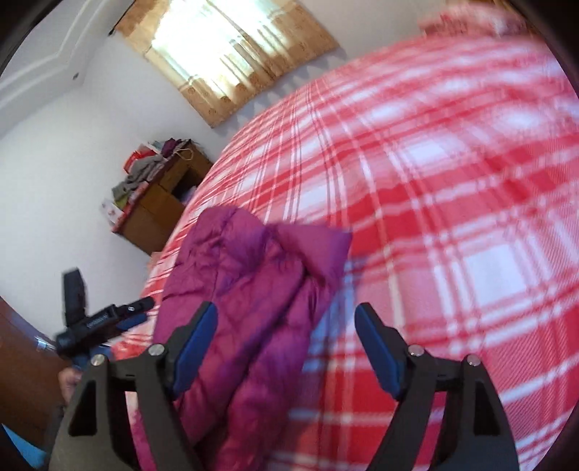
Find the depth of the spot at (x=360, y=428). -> 0.106 m or so.
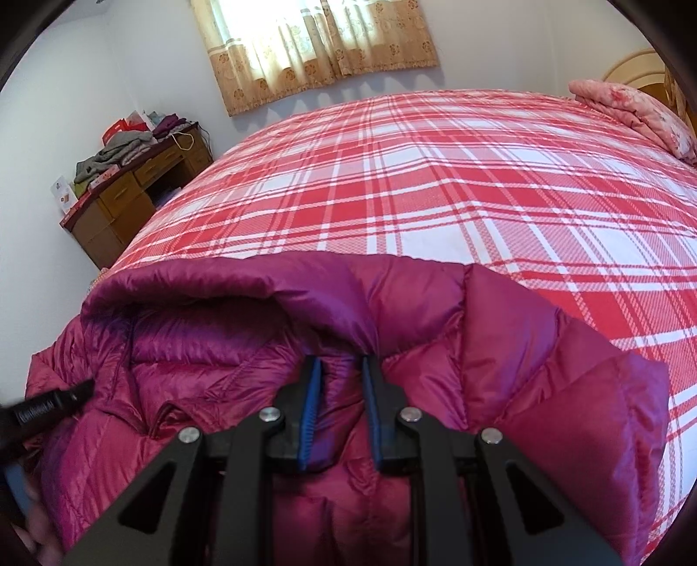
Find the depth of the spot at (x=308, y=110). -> 1.563 m or so.
